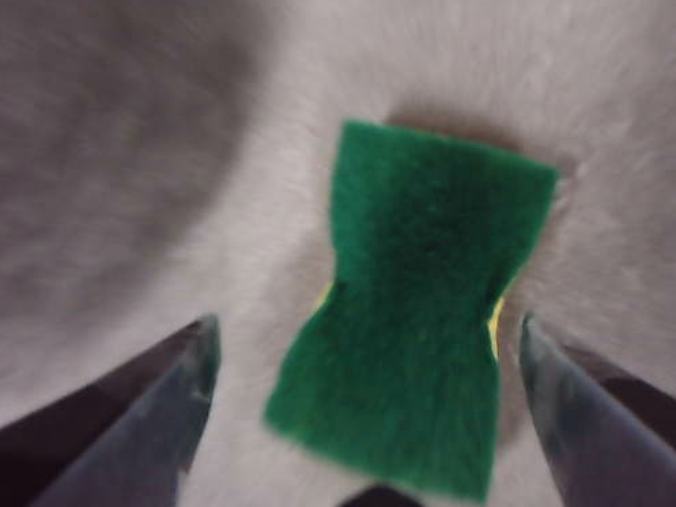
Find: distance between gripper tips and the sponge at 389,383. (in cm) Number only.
5.4

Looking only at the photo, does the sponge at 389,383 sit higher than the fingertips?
no

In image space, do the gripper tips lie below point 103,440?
no

